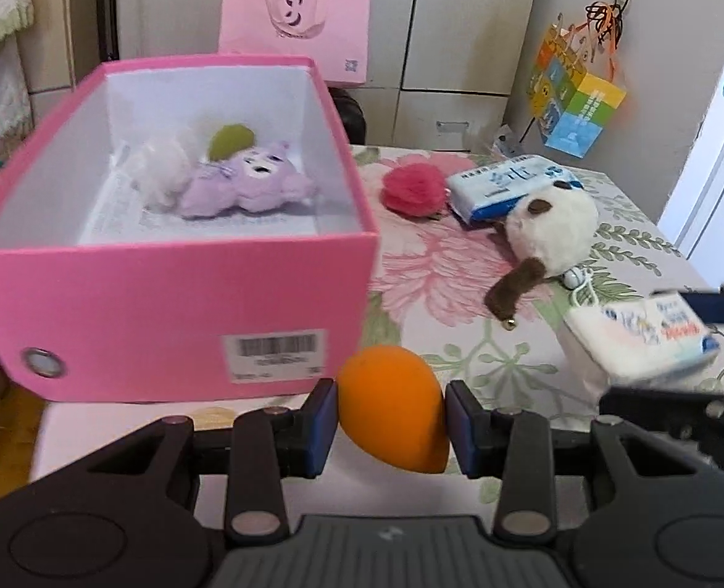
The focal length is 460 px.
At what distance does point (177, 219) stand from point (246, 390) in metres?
0.184

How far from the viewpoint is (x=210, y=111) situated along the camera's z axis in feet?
1.298

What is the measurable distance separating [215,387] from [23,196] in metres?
0.167

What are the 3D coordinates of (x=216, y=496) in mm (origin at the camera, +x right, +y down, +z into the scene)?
(-73, 100, 205)

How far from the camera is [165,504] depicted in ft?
0.211

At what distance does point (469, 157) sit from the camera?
0.509m

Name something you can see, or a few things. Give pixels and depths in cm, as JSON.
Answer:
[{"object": "white-and-brown plush dog", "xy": [552, 235], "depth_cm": 33.0}, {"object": "blue-and-white tissue pack", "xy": [509, 189], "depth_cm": 38.1}, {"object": "purple plush toy", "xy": [247, 182], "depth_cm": 34.9}, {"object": "floral bedspread", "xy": [432, 284], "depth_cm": 33.9}, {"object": "red puff", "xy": [413, 187], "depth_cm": 38.0}, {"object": "white wipes pack", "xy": [642, 337], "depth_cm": 17.9}]

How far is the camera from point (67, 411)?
22.3cm

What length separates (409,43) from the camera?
1.032 m

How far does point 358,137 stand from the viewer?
0.938 meters

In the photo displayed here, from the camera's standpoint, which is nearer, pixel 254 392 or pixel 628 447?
pixel 628 447

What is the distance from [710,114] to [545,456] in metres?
0.835

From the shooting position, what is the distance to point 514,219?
35.0 centimetres

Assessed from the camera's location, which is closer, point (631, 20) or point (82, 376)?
point (82, 376)

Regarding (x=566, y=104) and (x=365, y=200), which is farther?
(x=566, y=104)

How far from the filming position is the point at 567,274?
35.0cm

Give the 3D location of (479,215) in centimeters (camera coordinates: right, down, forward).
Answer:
(9.9, -6.6, 37.8)

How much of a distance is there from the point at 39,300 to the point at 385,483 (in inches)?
7.41
